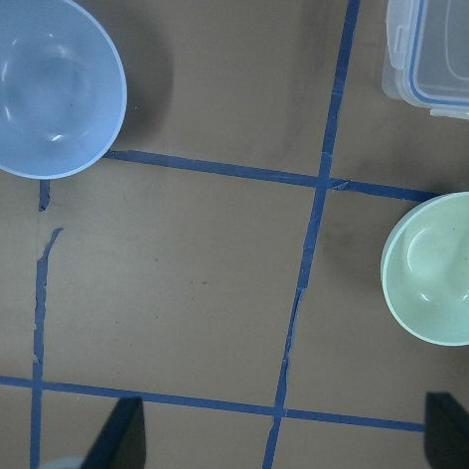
Pointing the fingers straight at the green bowl at (462, 262) calls for a shift of 19 centimetres to the right and 0 centimetres up.
Pointing the fingers straight at the blue bowl at (32, 70) calls for a shift of 19 centimetres to the left and 17 centimetres up.
Ignoring sideways offset, the green bowl at (462, 262) is ahead of the fingertips along the tool axis by 28 centimetres.
